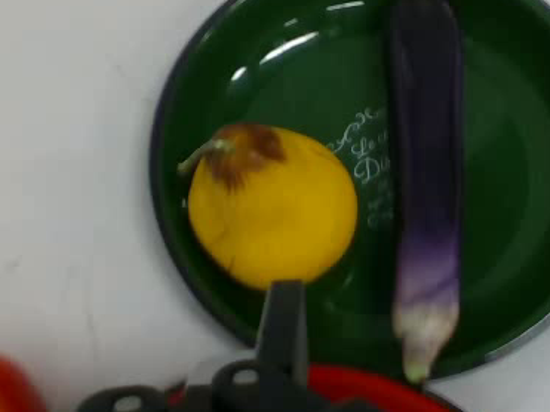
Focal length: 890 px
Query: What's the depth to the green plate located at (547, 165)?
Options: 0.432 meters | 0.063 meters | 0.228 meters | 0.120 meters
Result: 0.432 meters
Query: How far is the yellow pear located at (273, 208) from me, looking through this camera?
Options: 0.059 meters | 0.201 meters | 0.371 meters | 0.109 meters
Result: 0.371 meters
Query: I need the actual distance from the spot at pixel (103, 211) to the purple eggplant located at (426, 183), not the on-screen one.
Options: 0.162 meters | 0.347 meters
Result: 0.162 meters
